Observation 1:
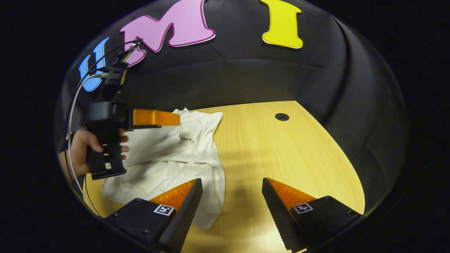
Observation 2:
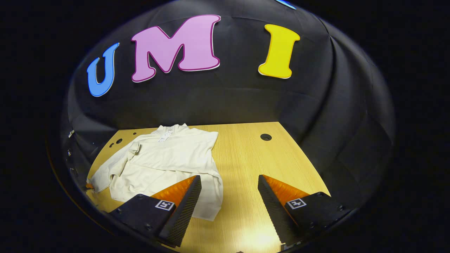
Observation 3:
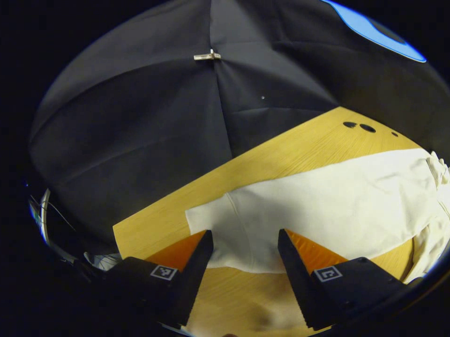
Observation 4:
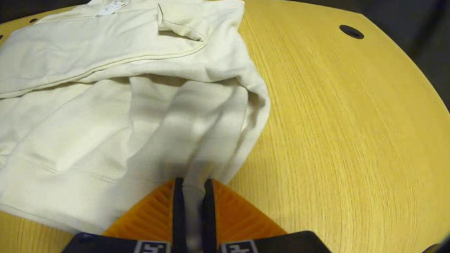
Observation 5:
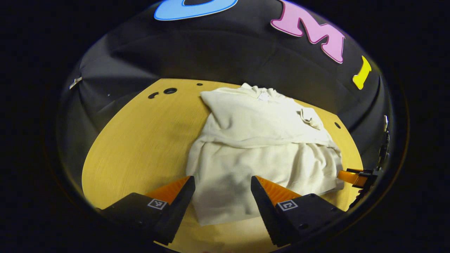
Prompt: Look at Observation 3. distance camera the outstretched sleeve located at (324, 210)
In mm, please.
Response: 150 mm.

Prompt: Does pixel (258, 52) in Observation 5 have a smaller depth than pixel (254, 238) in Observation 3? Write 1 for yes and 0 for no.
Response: 0

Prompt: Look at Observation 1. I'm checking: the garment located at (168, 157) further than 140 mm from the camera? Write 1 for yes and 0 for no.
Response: 1

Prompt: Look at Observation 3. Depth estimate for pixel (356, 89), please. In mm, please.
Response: 284 mm.

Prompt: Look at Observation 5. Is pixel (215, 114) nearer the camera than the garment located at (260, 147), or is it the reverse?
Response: The garment located at (260, 147).

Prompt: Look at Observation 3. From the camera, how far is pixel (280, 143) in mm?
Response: 277 mm.

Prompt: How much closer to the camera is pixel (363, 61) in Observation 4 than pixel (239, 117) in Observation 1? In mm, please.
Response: 262 mm.

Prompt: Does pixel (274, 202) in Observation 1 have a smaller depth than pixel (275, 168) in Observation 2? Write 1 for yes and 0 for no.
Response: 1

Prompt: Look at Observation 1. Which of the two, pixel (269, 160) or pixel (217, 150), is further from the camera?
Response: Pixel (217, 150).

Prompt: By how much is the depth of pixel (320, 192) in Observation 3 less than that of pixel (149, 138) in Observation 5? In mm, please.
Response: 54 mm.

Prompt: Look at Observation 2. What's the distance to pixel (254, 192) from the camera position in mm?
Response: 285 mm.

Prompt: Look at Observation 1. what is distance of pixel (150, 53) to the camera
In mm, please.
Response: 298 mm.

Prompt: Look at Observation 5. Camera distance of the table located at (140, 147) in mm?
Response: 203 mm.

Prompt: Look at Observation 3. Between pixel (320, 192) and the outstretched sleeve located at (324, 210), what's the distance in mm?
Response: 32 mm.

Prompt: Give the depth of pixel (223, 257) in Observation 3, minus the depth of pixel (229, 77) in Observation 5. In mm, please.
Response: -296 mm.

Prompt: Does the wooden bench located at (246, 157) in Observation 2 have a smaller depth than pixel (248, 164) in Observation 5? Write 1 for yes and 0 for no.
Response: 0

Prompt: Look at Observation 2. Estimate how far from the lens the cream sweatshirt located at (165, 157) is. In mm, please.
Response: 393 mm.

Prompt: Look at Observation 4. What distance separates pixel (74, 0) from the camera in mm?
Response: 268 mm.

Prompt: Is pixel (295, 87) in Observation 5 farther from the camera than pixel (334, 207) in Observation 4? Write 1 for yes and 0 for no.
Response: 1

